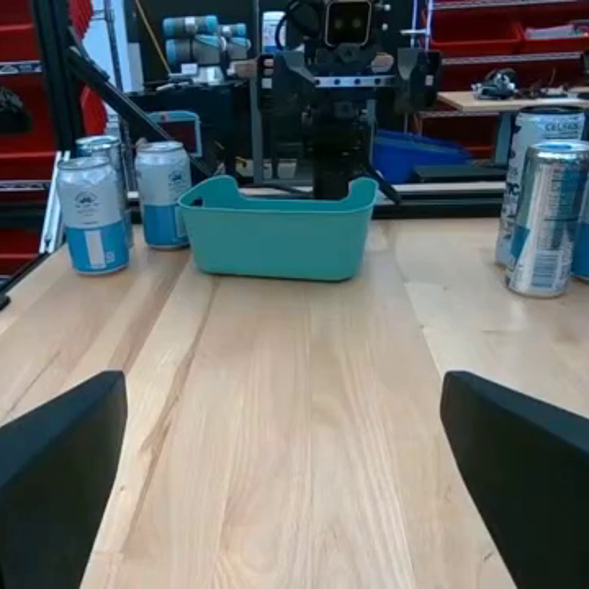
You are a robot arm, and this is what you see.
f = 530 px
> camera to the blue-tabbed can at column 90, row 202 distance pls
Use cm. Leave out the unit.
55.8
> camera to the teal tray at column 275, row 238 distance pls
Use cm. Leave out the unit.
52.9
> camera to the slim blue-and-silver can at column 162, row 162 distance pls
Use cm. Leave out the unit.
61.3
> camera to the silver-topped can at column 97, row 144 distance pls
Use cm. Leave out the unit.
62.7
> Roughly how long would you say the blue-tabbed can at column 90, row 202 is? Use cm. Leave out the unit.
12.4
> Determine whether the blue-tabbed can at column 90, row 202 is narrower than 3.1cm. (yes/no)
no
